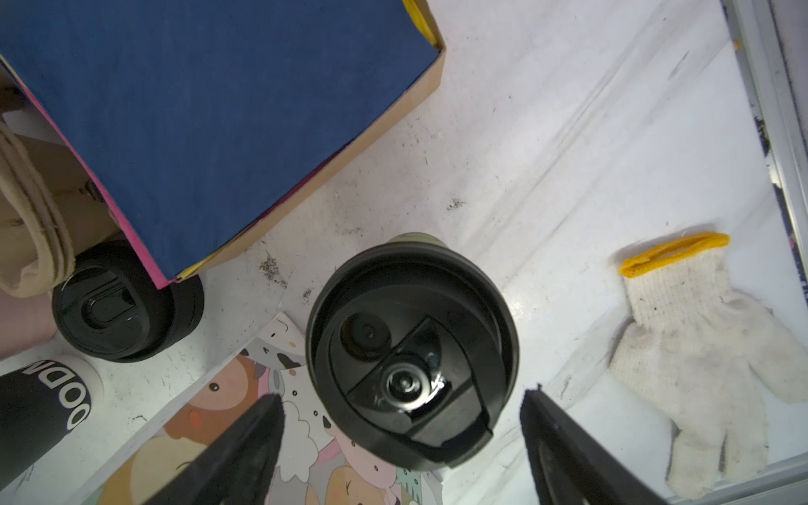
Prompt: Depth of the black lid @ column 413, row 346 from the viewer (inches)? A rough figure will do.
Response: 4in.

